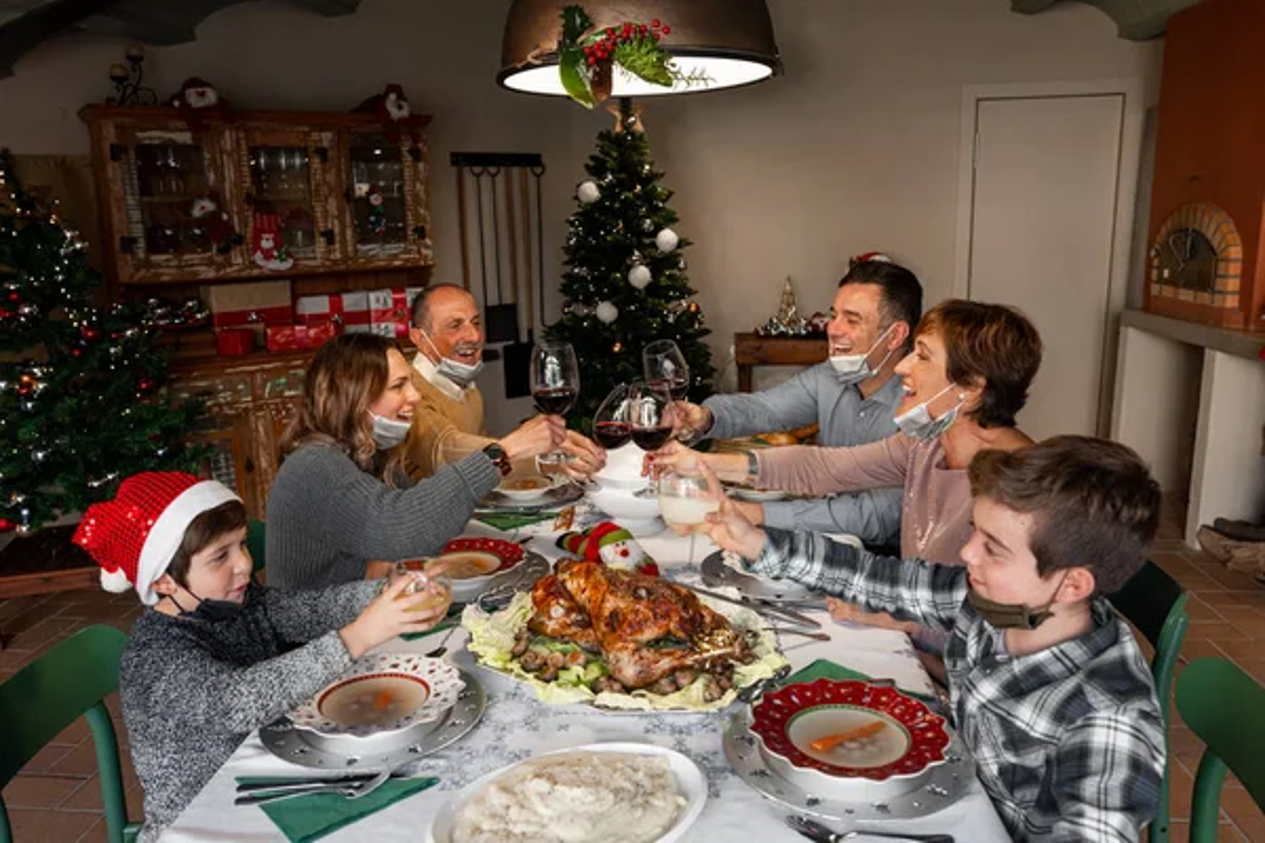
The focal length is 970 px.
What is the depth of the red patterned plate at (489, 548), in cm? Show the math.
Edges: (441, 560), (525, 550)
Actual size ≈ 17.1 cm
Apparent size = √((525 - 441)² + (560 - 550)²) = 85 px
Distance = focal length · actual size / apparent size = 970 · 17.1 / 85 = 195.1 cm
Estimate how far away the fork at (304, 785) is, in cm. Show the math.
Edges: (236, 790), (388, 780)
Actual size ≈ 18.5 cm
Apparent size = √((388 - 236)² + (790 - 780)²) = 152 px
Distance = focal length · actual size / apparent size = 970 · 18.5 / 152 = 118.1 cm
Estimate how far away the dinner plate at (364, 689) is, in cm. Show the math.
Edges: (287, 714), (464, 686)
Actual size ≈ 25.4 cm
Apparent size = √((464 - 287)² + (714 - 686)²) = 179 px
Distance = focal length · actual size / apparent size = 970 · 25.4 / 179 = 137.6 cm
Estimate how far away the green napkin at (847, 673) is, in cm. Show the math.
Edges: (783, 679), (936, 700)
Actual size ≈ 23.7 cm
Apparent size = √((936 - 783)² + (700 - 679)²) = 154 px
Distance = focal length · actual size / apparent size = 970 · 23.7 / 154 = 149.3 cm
